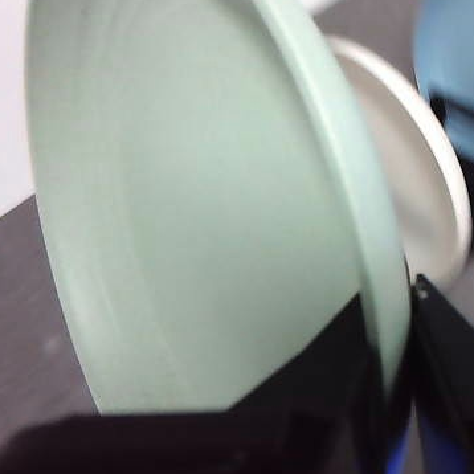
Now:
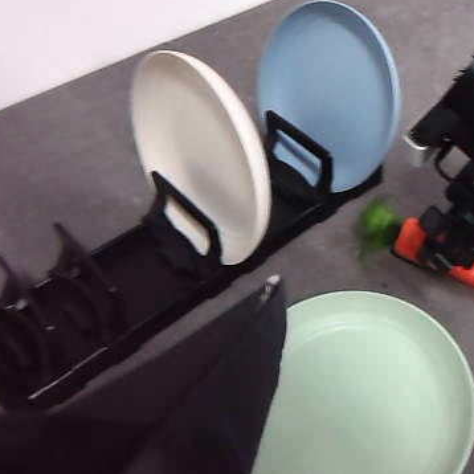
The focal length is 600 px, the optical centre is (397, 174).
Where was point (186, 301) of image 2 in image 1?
hidden
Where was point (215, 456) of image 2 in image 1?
on the gripper
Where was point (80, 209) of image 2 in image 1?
hidden
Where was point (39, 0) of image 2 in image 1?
out of view
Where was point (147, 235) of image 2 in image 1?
hidden
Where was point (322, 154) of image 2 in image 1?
out of view
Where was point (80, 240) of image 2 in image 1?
hidden
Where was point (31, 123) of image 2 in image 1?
hidden
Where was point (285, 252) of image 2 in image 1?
out of view
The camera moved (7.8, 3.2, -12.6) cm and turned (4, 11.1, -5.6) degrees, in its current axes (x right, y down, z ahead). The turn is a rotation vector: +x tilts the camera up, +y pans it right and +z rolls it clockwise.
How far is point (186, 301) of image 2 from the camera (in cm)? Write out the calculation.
In image 1: hidden, so can't triangulate
Estimated depth ~ 55.6 cm
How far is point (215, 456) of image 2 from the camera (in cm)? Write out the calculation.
In image 1: it moves with the camera, so can't triangulate
Estimated depth ~ 9.3 cm
